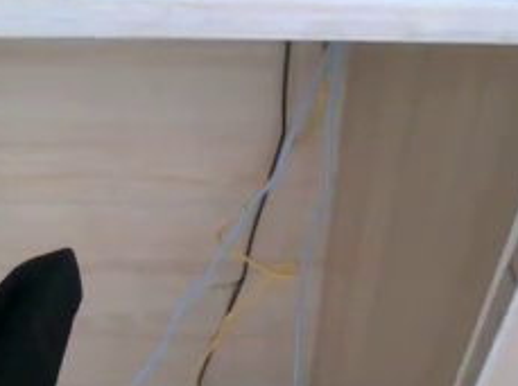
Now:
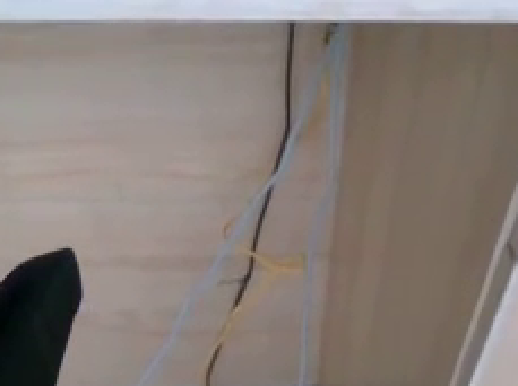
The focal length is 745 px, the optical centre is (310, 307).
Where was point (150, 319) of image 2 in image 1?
[143, 322]
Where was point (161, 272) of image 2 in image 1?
[154, 275]
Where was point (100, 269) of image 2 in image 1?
[93, 272]
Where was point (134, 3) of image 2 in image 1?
[125, 20]
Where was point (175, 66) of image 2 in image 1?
[170, 69]
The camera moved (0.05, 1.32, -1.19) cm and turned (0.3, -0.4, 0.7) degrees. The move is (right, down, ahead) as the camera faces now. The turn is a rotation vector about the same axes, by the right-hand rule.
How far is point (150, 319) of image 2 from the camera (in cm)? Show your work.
In image 1: (143, 322)
Lens distortion: small
Without the rotation = (143, 322) rotated by (-0.3, 0.4, -0.7) degrees = (149, 328)
Parallax in y = 328 - 319 = 9 px, too small to triangulate
Estimated depth ≈ 111.0 cm
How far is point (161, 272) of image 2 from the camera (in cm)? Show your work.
In image 1: (154, 275)
Lens distortion: small
Without the rotation = (154, 275) rotated by (-0.3, 0.4, -0.7) degrees = (159, 281)
Parallax in y = 281 - 272 = 9 px, too small to triangulate
Estimated depth ≈ 103.8 cm
